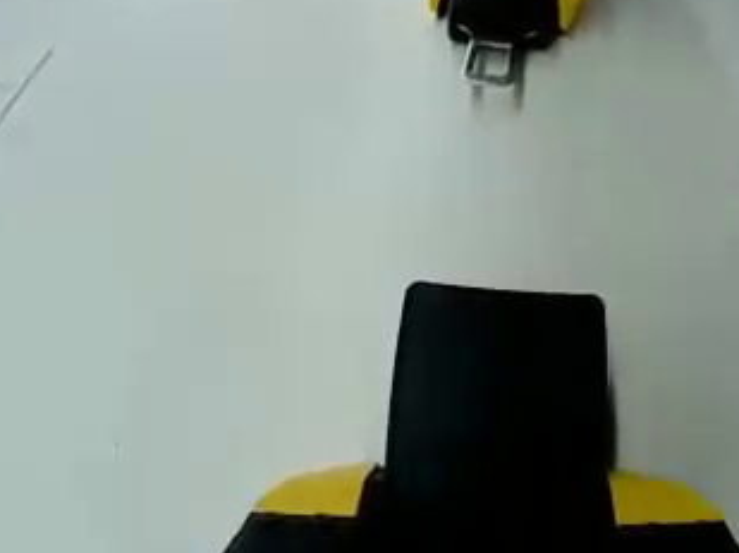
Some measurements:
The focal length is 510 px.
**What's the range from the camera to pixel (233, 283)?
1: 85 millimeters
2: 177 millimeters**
2

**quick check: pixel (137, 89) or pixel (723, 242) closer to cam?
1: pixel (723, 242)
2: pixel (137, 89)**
1

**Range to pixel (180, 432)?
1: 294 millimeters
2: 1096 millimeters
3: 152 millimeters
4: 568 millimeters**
3

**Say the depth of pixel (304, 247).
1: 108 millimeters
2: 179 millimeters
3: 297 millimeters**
2

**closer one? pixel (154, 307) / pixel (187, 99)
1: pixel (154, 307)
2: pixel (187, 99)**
1

